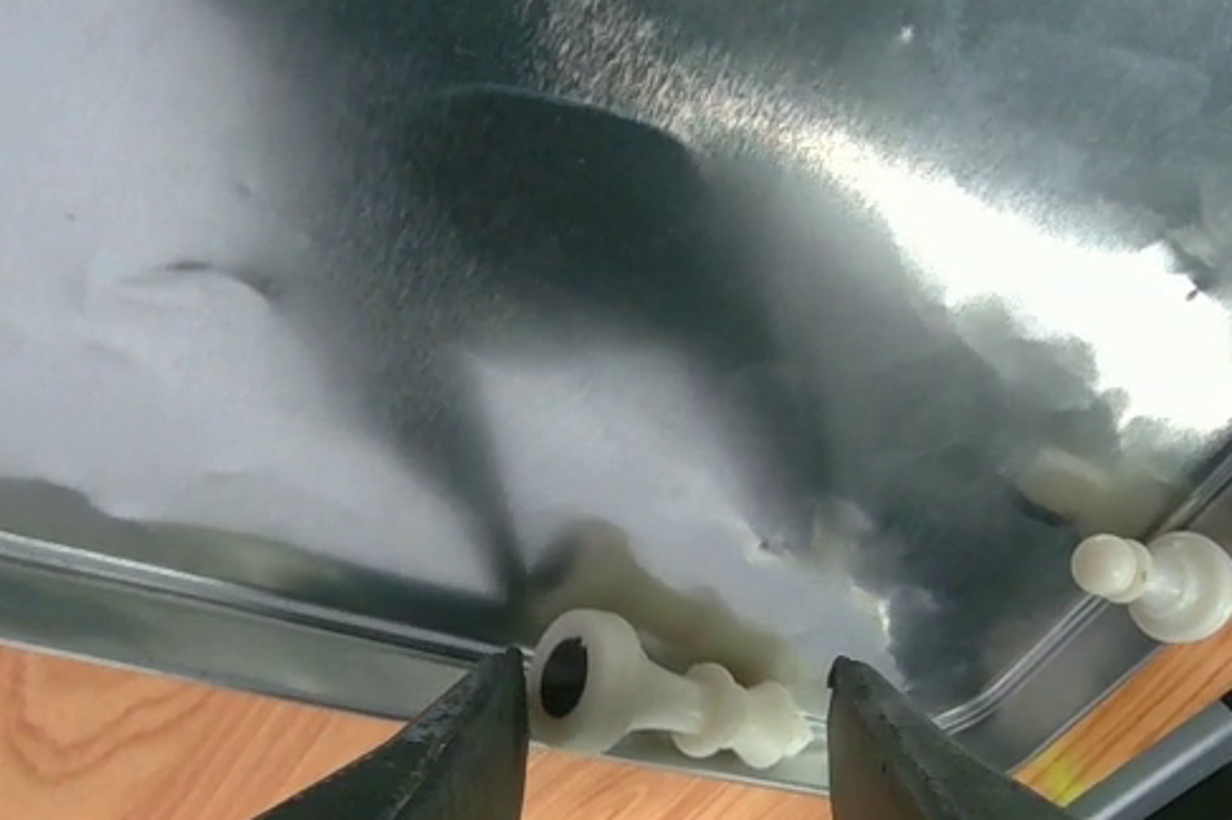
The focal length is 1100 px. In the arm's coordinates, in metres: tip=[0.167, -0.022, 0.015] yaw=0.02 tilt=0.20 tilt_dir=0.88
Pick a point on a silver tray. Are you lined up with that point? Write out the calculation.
Silver tray: pixel (239, 292)
Going straight down, the gripper lands at: (675, 666)
Offset right in the picture: about -0.045 m
Offset up in the picture: about 0.058 m
Picture right, in the arm's axes = (cos(yaw), sin(yaw)) = (cos(0.02), sin(0.02)) = (1.000, 0.020)
Picture up, in the arm's axes = (-sin(yaw), cos(yaw)) = (-0.020, 1.000)
Move = offset right * picture right + offset up * picture up = -0.045 * (1.000, 0.020) + 0.058 * (-0.020, 1.000) = (-0.046, 0.057) m
Target = tip + move = (0.167, -0.022) + (-0.046, 0.057) = (0.121, 0.035) m
Length of the move = sqrt((-0.046)^2 + 0.057^2) = 0.073 m
Lined up (within 0.02 m)? 0.073 >= 0.02, so no
